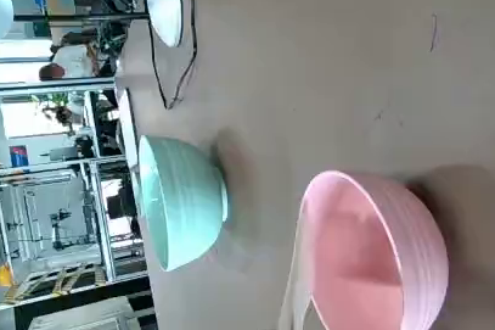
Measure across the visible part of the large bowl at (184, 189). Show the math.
True size ≈ 16.6 cm
Edges: (178, 140), (191, 261)
Size in the image = √((191 - 178)² + (261 - 140)²) = 122 px
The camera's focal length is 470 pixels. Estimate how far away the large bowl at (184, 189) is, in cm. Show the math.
Distance from the camera = focal length × true size / size in the image = 470 × 16.6 / 122 = 64.0 cm
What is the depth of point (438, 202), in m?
0.29
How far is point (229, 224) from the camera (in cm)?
70.7
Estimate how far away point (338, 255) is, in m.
0.34
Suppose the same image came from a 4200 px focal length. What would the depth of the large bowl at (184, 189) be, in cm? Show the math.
Distance from the camera = focal length × true size / size in the image = 4200 × 16.6 / 122 = 571.5 cm
